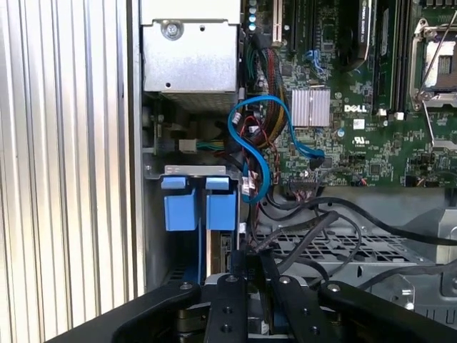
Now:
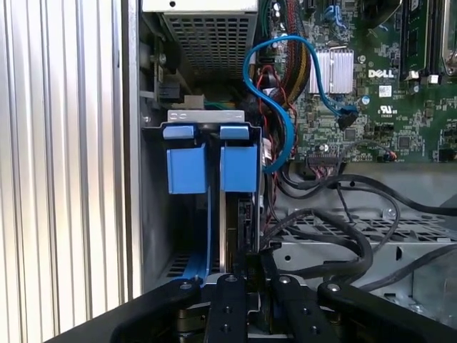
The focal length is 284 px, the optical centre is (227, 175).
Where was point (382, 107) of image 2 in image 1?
[356, 138]
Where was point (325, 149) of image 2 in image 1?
[305, 175]
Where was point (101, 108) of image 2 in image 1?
[107, 135]
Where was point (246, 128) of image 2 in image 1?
[227, 179]
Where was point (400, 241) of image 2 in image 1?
[362, 261]
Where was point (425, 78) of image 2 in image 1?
[392, 115]
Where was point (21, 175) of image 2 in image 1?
[37, 194]
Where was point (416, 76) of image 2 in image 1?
[384, 113]
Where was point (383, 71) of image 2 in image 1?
[357, 106]
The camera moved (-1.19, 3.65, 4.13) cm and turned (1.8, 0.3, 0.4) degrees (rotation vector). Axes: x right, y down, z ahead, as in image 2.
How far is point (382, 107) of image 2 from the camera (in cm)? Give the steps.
In image 1: (356, 138)
Lens distortion: small
Corrected for the turn = (356, 138) rotated by (-1.8, -0.3, -0.4) degrees = (354, 146)
Shift in y = 146 - 107 = 39 px
Pixels from centre = 146 - 175 = -29 px
Depth = (focal length · move down - pixels from centre · move ahead) / shift = (284 · 3.65 - (-29) · 4.13) / 39 = (1036.6 - (-119.77)) / 39 = 1156.37 / 39 = 29.7 cm
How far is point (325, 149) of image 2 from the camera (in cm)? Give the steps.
In image 1: (305, 175)
Lens distortion: small
Corrected for the turn = (305, 175) rotated by (-1.8, -0.3, -0.4) degrees = (303, 183)
Shift in y = 183 - 149 = 34 px
Pixels from centre = 183 - 175 = 8 px
Depth = (focal length · move down - pixels from centre · move ahead) / shift = (284 · 3.65 - 8 · 4.13) / 34 = (1036.6 - 33.04) / 34 = 1003.56 / 34 = 29.5 cm
